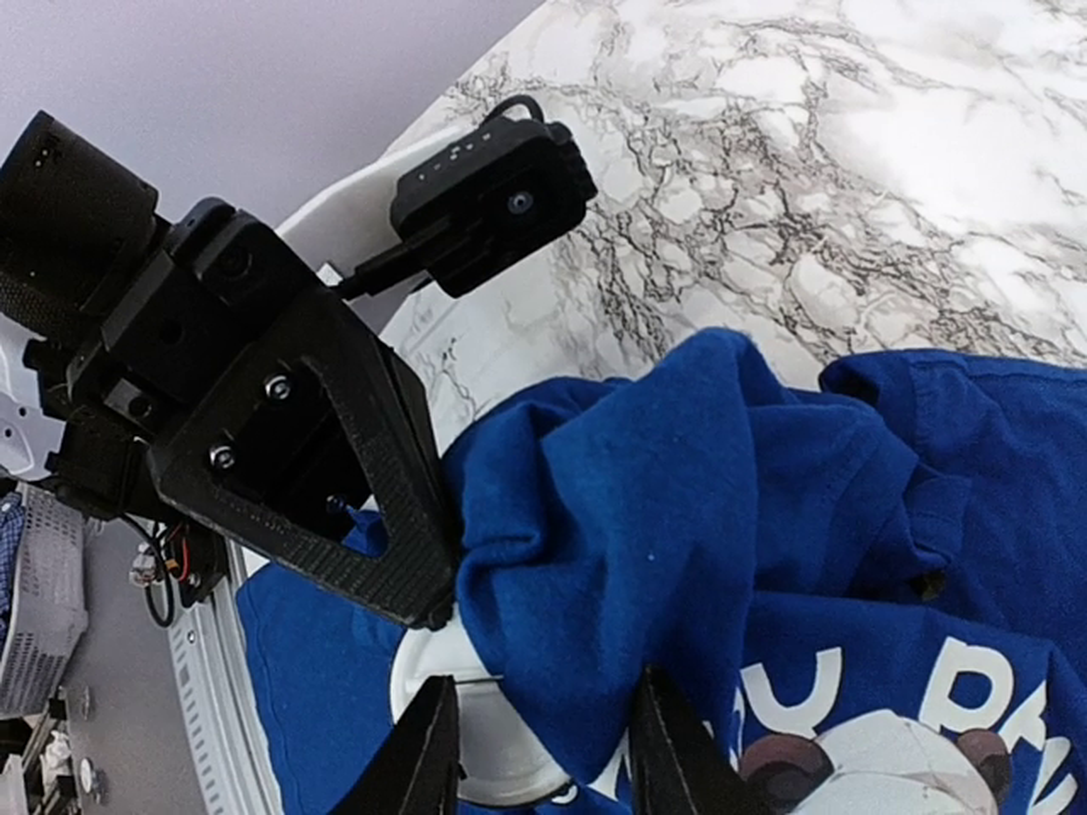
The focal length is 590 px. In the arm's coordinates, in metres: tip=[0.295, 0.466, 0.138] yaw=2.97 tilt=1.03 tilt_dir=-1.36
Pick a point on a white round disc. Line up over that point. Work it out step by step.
White round disc: at (493, 730)
Where the gripper would land: (535, 699)
Error right in the image ≈ -0.006 m
Error up in the image ≈ -0.006 m
Image right, in the arm's axes = (cos(yaw), sin(yaw)) = (cos(2.97), sin(2.97)) = (-0.985, 0.171)
Image up, in the arm's axes = (-sin(yaw), cos(yaw)) = (-0.171, -0.985)
Move = error right × image right + error up × image up = -0.006 × (-0.985, 0.171) + (-0.006) × (-0.171, -0.985) = (0.007, 0.005) m
Target = tip + move = (0.295, 0.466) + (0.007, 0.005) = (0.302, 0.471) m
Length of the move = √(0.007² + 0.005²) = 0.009 m
Lined up before the move (within 0.02 m)? 0.009 < 0.02, so yes
